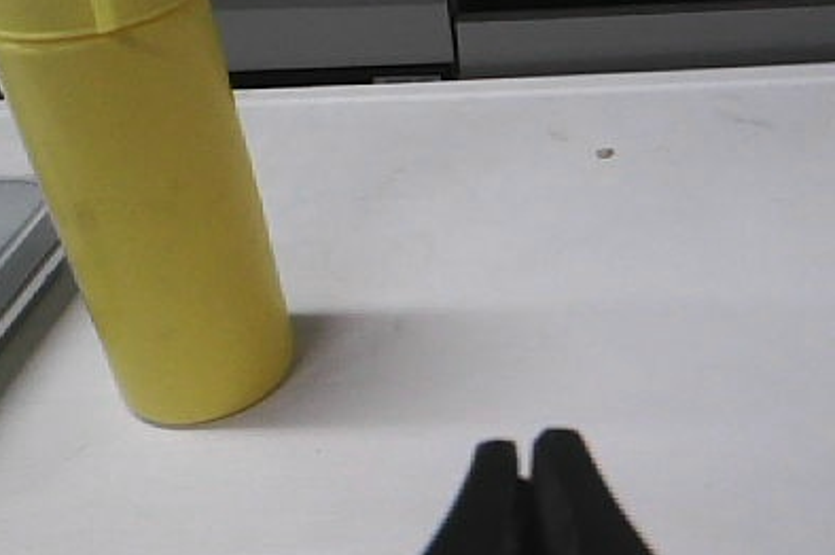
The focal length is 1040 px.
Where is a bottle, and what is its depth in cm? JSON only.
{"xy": [102, 47], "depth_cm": 28.2}
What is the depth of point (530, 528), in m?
0.092
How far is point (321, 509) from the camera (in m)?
0.324
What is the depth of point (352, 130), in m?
0.543
